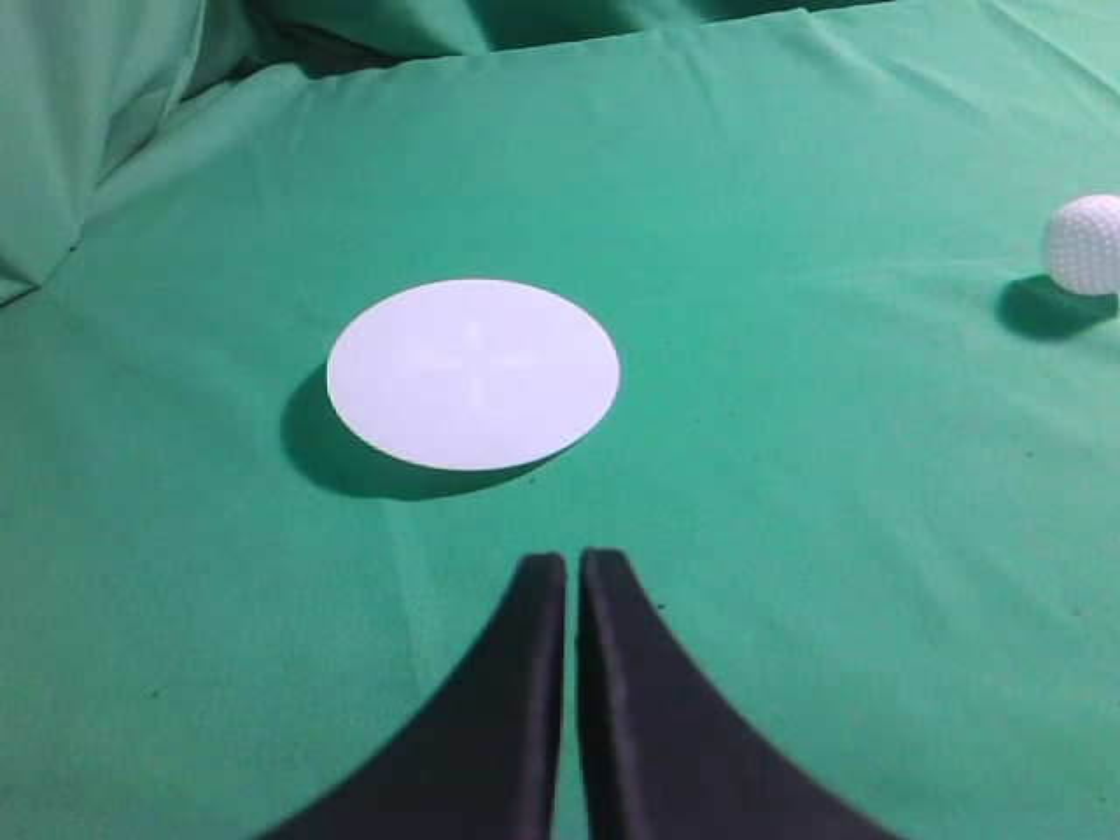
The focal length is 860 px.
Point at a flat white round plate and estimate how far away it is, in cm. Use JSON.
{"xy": [473, 373], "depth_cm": 28.9}
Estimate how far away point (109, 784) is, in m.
0.192
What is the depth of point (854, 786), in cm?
18.1
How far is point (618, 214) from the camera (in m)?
0.369
